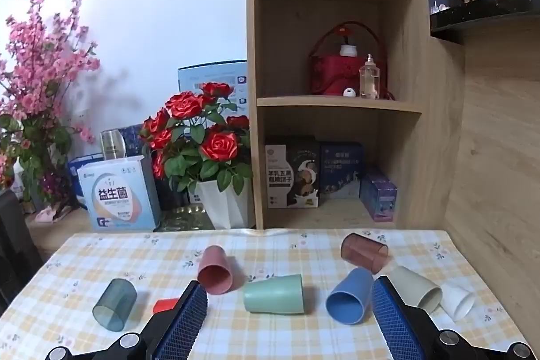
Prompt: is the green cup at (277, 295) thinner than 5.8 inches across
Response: Yes

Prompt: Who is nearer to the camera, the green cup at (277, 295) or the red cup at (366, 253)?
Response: The green cup

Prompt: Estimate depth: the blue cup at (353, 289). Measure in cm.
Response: 44.1 centimetres

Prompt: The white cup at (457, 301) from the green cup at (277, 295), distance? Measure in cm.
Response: 33.2 centimetres

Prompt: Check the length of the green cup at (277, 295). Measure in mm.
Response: 103 millimetres

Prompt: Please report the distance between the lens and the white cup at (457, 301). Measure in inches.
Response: 16.4 inches

